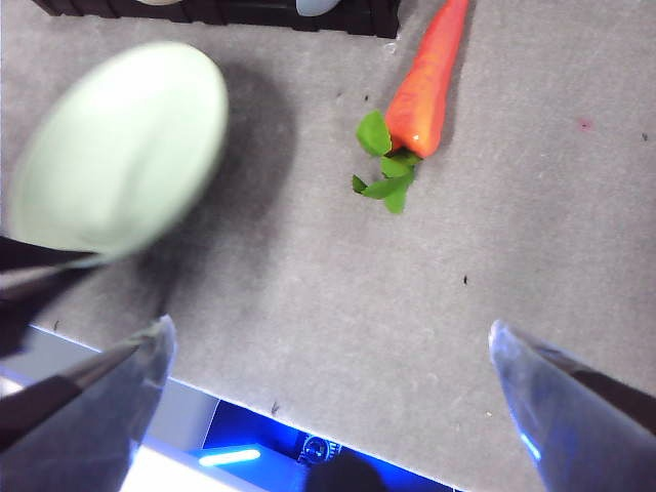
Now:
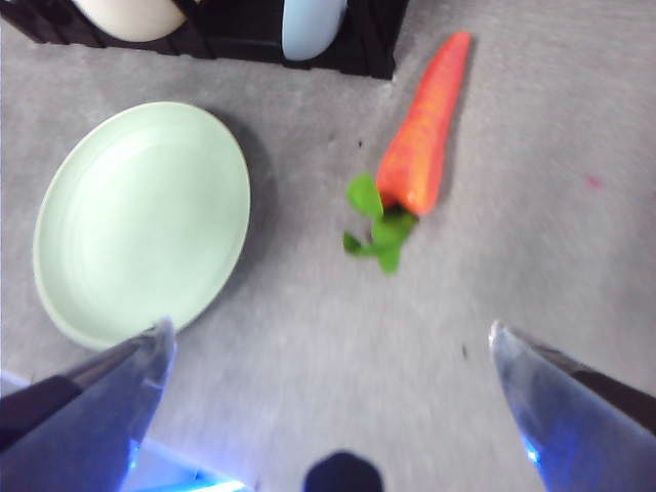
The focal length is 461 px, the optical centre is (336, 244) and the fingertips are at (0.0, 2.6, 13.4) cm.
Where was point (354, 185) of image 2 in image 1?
[362, 123]
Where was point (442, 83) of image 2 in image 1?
[443, 37]
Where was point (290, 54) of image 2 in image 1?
[302, 10]
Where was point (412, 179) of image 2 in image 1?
[417, 123]
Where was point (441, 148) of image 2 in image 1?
[443, 96]
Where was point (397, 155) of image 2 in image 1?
[402, 101]
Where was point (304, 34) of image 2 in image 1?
out of view
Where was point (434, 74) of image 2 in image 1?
[435, 28]
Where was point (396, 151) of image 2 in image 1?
[401, 97]
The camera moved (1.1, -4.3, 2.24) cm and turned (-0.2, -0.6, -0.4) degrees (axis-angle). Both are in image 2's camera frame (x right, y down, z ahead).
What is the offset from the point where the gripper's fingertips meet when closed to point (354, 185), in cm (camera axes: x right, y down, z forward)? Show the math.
Match in image 1: (362, 123)
Lens distortion: small
Without the rotation = (362, 123) rotated by (0.2, 0.6, 0.4) degrees = (368, 121)
Disparity in y = 121 - 185 = -64 px
Pixels from centre = 121 - 244 = -123 px
Depth = (focal length × move down - pixels from centre × move ahead) / disparity = (461 × (-4.3) - (-123) × 2.24) / (-64) = (-1982.3 - (-275.52)) / (-64) = -1706.78 / (-64) = 26.7 cm
Right of the camera = (x - centre x) × depth / focal length = (354 - 336) × 26.7 / 461 = 1.0 cm
Down from the camera = (y - centre y) × depth / focal length = (185 - 244) × 26.7 / 461 = -3.4 cm
From the fingertips = (right, down, depth) - fingertips = (1.0, -3.4, 26.7) - (0.0, 2.6, 13.4) = (1.0, -6.0, 13.3) cm
Between the fingers? no
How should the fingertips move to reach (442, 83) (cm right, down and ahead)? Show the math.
Match in image 1: (443, 37)
Lens distortion: small
Without the rotation = (443, 37) rotated by (0.2, 0.6, 0.4) degrees = (450, 35)
Disparity in y = 35 - 83 = -48 px
Pixels from centre = 35 - 244 = -209 px
Depth = (focal length × move down - pixels from centre × move ahead) / disparity = (461 × (-4.3) - (-209) × 2.24) / (-48) = (-1982.3 - (-468.16)) / (-48) = -1514.14 / (-48) = 31.5 cm
Right of the camera = (x - centre x) × depth / focal length = (442 - 336) × 31.5 / 461 = 7.2 cm
Down from the camera = (y - centre y) × depth / focal length = (83 - 244) × 31.5 / 461 = -11.0 cm
From the fingertips = (right, down, depth) - fingertips = (7.2, -11.0, 31.5) - (0.0, 2.6, 13.4) = (7.2, -13.6, 18.1) cm
Between the fingers? no
